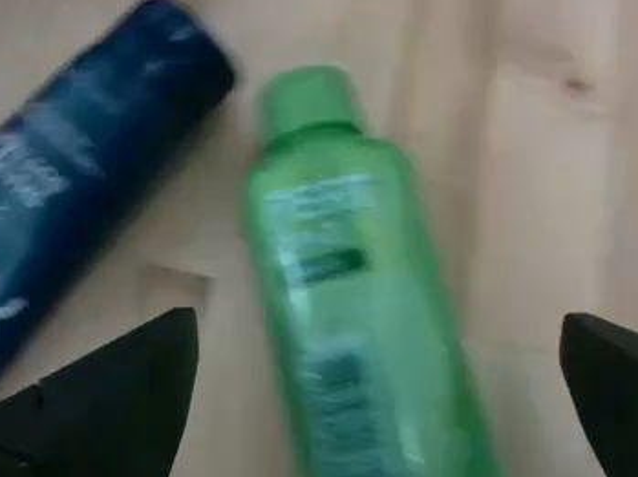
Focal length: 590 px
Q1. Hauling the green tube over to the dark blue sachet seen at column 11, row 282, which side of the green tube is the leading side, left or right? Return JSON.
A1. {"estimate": "left"}

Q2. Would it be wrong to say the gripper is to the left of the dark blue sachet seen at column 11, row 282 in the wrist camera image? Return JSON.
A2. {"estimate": "yes"}

